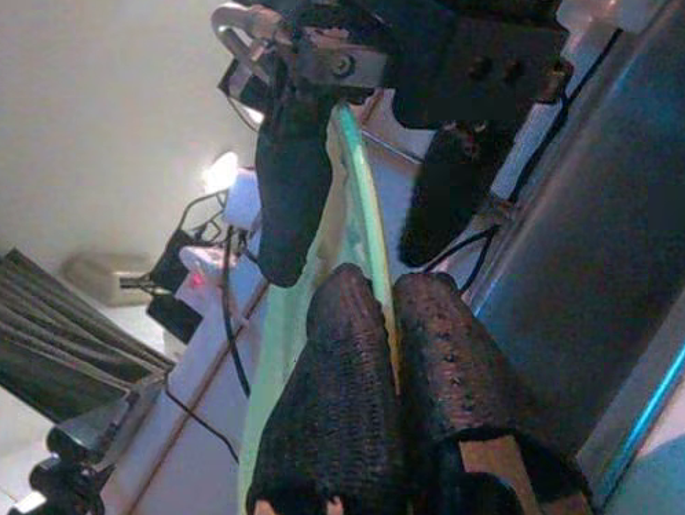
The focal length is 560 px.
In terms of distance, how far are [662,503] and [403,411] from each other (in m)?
0.116

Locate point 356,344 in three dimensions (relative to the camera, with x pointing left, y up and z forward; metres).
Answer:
(-0.002, -0.011, 0.070)

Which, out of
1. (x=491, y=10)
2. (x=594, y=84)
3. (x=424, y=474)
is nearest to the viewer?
(x=424, y=474)

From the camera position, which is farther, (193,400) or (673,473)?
(193,400)

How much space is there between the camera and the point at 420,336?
7.3 centimetres

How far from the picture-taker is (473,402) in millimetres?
63

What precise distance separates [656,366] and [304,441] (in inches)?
6.06

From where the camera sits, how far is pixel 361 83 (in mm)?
144

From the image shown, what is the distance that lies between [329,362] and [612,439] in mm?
145

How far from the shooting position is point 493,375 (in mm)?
66

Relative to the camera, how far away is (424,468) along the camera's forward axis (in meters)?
0.062

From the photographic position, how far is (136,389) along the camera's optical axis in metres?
0.612

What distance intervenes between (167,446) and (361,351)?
0.654 metres

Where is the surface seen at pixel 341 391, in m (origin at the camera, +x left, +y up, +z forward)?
(0.000, -0.016, 0.065)

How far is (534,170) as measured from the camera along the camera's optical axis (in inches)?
24.06

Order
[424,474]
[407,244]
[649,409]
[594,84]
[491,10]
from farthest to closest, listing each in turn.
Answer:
1. [594,84]
2. [407,244]
3. [649,409]
4. [491,10]
5. [424,474]

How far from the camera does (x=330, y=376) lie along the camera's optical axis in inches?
2.65

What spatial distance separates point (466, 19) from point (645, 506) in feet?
0.439

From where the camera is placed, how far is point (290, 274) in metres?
0.196

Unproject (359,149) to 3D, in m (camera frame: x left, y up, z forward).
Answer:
(-0.004, 0.025, 0.129)

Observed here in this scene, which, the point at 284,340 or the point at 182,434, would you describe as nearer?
the point at 284,340

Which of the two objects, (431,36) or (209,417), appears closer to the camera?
(431,36)
